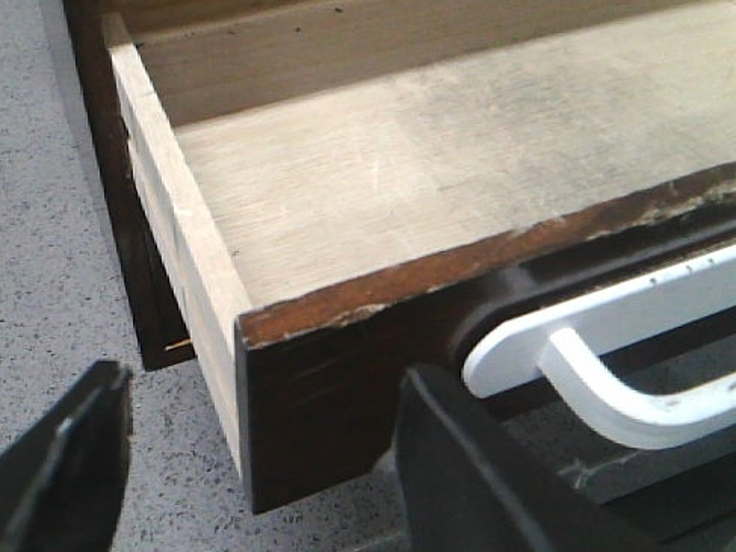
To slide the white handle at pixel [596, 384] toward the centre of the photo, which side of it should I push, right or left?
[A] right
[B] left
[A]
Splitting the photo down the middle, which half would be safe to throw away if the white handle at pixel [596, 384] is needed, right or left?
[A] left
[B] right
[A]
